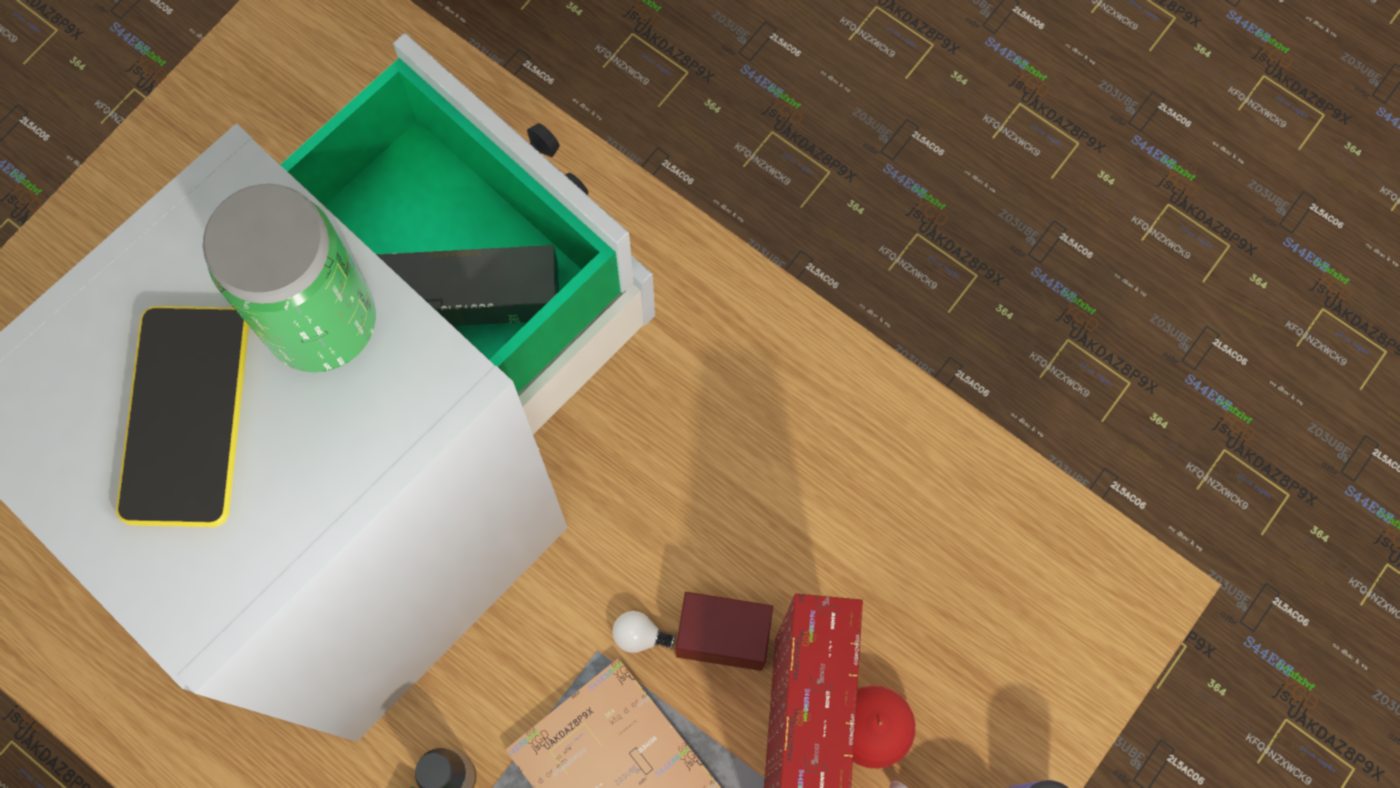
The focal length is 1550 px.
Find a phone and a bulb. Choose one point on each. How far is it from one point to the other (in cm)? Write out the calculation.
Phone: at (183, 417), depth ~ 101.8 cm
Bulb: at (639, 633), depth ~ 145.3 cm
Gap in the image plane ~ 35.1 cm
Depth gap = 145.3 - 101.8 = 43.5 cm
Straight-line distance = sqrt(gap in the image plane**2 + depth gap**2) = sqrt(35.1**2 + 43.5**2) = 55.9 cm
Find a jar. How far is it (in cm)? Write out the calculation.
Position in the image: (289, 277)
Edges: (243, 317), (338, 237)
Size in the image = sqrt((338 - 243)**2 + (317 - 237)**2) = 124 px
Physical size ~ 7.4 cm
Depth = focal length * physical size / size in the image = 1550 * 7.4 / 124 = 92.5 cm
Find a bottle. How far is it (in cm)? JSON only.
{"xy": [445, 770], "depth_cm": 133.1}
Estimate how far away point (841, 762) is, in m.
1.184
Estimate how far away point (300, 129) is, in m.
1.633
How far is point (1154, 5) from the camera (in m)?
2.496
